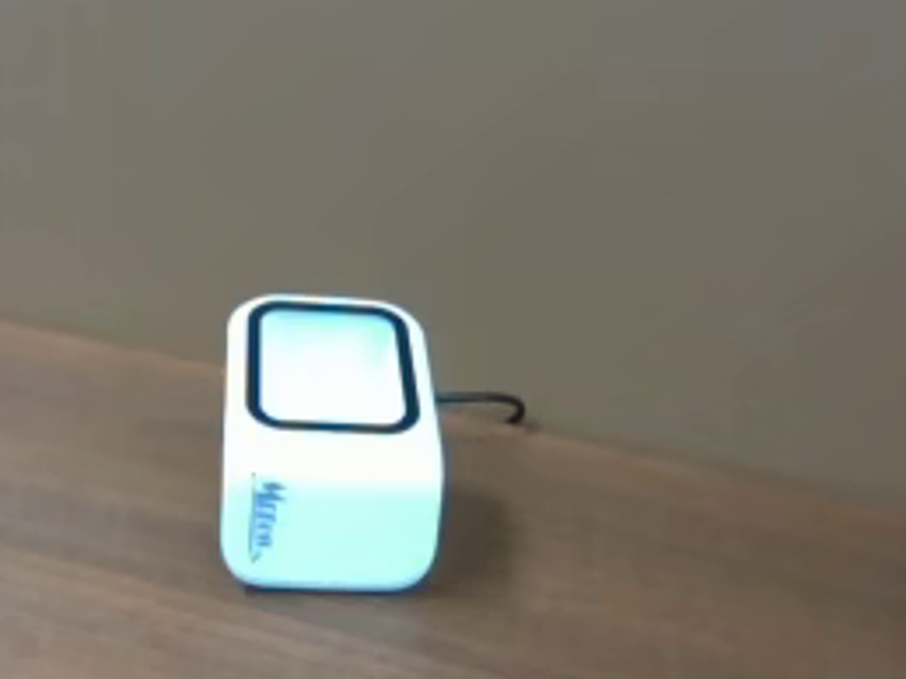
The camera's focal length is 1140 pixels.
the white barcode scanner @ x=330, y=505 est. width: 9 cm
depth reading for the white barcode scanner @ x=330, y=505: 45 cm
